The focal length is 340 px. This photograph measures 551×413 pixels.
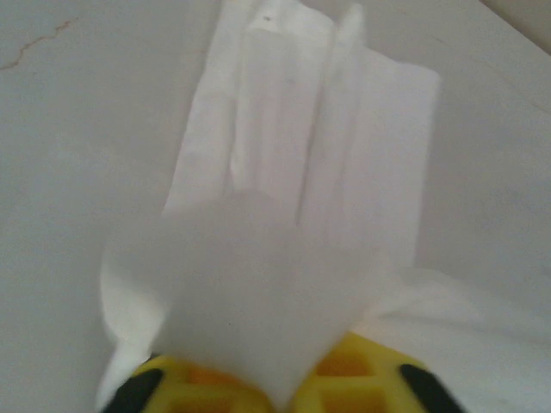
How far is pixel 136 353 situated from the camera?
19.8 cm

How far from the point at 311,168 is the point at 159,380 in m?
0.203

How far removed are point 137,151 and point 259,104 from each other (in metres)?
0.089

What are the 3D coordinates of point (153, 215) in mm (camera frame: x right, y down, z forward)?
(-76, 6, 209)

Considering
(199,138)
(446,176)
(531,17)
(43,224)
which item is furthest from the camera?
(531,17)

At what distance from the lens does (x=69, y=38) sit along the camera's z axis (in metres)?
0.202

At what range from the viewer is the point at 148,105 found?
8.42 inches

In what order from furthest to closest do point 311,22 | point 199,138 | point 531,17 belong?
point 531,17
point 311,22
point 199,138

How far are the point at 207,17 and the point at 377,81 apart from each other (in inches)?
5.57

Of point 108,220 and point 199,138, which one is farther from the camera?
point 199,138

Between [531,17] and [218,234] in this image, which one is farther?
[531,17]

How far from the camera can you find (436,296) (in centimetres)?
27.8

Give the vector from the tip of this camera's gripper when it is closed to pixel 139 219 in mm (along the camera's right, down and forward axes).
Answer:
(-85, -26, 112)

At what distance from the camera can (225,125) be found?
23.0 cm

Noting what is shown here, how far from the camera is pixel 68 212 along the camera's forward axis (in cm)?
19.3

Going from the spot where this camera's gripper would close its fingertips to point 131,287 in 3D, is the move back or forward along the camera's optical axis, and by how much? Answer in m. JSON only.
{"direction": "forward", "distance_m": 0.106}

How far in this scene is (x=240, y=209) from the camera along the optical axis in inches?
8.96

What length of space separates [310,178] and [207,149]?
76 mm

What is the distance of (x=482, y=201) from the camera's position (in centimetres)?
30.6

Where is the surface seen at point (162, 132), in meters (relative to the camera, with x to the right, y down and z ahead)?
(-0.072, -0.047, 0.215)

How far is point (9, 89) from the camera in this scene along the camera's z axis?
7.43 inches

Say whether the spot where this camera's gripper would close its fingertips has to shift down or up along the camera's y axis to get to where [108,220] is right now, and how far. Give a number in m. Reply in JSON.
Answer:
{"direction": "up", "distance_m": 0.026}

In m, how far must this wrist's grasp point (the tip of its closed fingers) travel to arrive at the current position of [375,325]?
0.188

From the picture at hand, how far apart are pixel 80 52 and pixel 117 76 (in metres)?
0.024

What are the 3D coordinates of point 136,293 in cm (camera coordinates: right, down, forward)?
(-8.3, 5.2, 19.9)

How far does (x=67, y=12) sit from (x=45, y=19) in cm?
1.3
